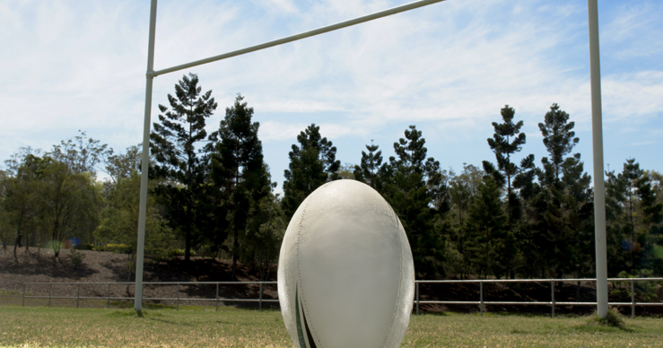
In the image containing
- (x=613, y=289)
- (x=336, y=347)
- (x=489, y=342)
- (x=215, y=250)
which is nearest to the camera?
(x=336, y=347)

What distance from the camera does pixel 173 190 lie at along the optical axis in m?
37.6

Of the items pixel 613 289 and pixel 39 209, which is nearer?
pixel 613 289

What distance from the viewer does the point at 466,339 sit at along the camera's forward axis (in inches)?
254

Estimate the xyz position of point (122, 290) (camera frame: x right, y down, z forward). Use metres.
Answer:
(-12.10, 6.79, 35.77)

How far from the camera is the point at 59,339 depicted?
664 cm

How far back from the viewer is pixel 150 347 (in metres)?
5.84

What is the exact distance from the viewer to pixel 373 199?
2.76 meters

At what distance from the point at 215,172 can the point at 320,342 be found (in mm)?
34435

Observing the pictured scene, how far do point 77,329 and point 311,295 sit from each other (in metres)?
6.53

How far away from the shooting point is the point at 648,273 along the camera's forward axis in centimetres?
3465

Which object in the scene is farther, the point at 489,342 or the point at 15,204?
the point at 15,204

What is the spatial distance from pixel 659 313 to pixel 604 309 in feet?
94.4

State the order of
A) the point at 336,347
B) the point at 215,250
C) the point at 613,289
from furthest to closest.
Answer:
the point at 215,250 > the point at 613,289 > the point at 336,347

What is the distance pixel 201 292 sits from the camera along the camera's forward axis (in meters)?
34.8

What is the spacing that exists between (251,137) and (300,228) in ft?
113

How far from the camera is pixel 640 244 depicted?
3534 cm

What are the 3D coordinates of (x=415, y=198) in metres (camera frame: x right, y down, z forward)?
(4.56, 1.33, 31.38)

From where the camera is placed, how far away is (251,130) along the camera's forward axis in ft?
121

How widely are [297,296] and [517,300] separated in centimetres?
3504

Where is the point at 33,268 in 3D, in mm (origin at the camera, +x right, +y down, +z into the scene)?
(-18485, 5921, 38801)

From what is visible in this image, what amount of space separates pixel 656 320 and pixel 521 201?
27153 mm

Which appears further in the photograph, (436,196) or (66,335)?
(436,196)
